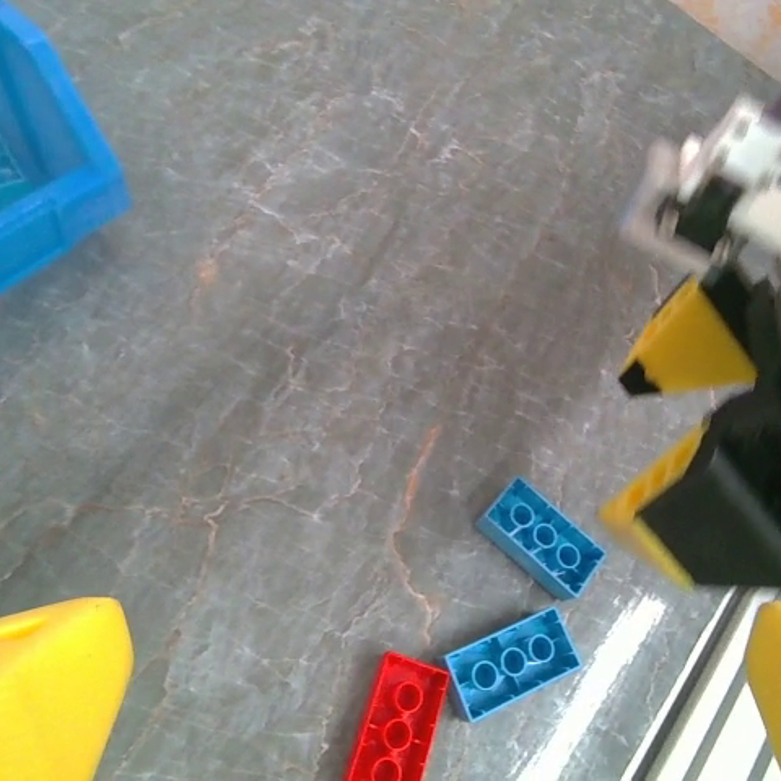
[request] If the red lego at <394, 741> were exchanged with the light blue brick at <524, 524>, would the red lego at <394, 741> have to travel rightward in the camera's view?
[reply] yes
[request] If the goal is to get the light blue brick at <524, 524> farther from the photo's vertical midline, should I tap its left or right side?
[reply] left
